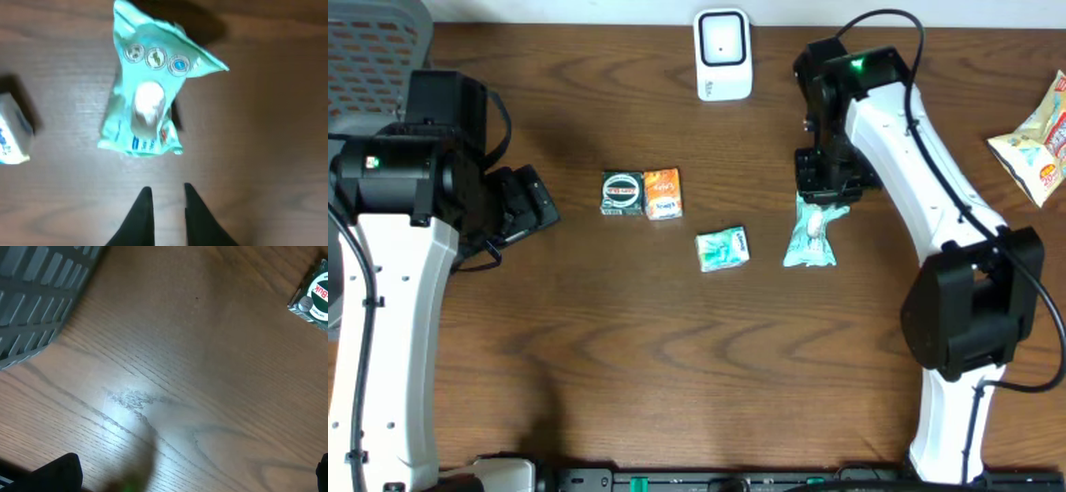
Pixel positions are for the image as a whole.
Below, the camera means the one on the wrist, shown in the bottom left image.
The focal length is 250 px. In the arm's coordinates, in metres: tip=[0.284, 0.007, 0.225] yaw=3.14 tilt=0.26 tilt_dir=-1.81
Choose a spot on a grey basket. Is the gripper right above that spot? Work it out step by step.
Grey basket: at (16, 298)
Spot straight below the gripper: (185, 371)
Gap right in the picture ≈ -0.123 m
Gap up in the picture ≈ 0.076 m
Picture right, in the arm's axes = (cos(yaw), sin(yaw)) = (cos(3.14), sin(3.14)) = (-1.000, 0.002)
Picture up, in the arm's axes = (-sin(yaw), cos(yaw)) = (-0.002, -1.000)
Move = gap right × picture right + gap up × picture up = -0.123 × (-1.000, 0.002) + 0.076 × (-0.002, -1.000) = (0.123, -0.076) m
Goal = tip + move = (0.284, 0.007) + (0.123, -0.076) = (0.407, -0.069) m
Length of the move = √(0.123² + (-0.076)²) = 0.145 m
Lined up (within 0.02 m)? 0.145 ≥ 0.02, so no
